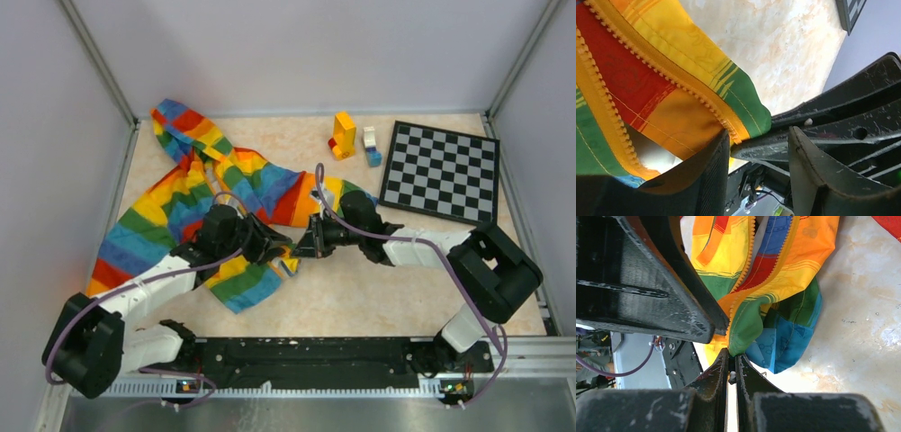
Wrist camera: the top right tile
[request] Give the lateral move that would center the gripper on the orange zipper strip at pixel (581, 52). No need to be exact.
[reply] Left 0.07 meters.
